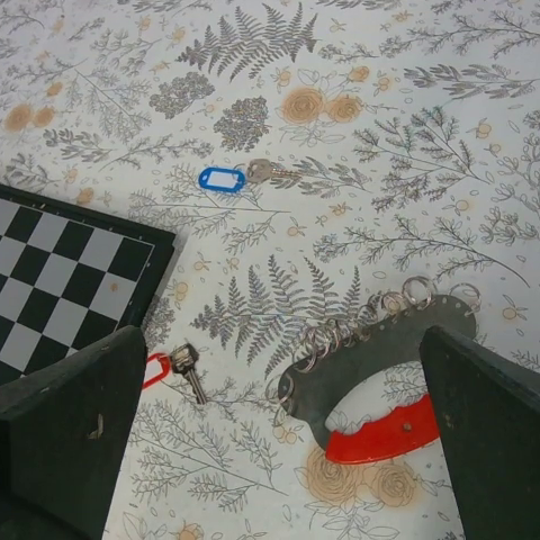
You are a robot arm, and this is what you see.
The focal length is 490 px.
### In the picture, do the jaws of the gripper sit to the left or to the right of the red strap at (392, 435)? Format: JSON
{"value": "left"}

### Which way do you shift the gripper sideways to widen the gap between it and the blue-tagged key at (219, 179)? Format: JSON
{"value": "right"}

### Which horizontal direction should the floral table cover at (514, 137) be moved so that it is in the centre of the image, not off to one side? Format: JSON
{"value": "left"}

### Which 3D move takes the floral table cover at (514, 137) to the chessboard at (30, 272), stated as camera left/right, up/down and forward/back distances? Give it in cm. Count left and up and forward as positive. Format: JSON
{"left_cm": 41.8, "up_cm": -10.4, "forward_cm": 8.1}

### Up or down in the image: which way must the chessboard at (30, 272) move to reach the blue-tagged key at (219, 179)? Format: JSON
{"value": "up"}

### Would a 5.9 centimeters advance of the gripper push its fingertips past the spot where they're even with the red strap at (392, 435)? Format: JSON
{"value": true}

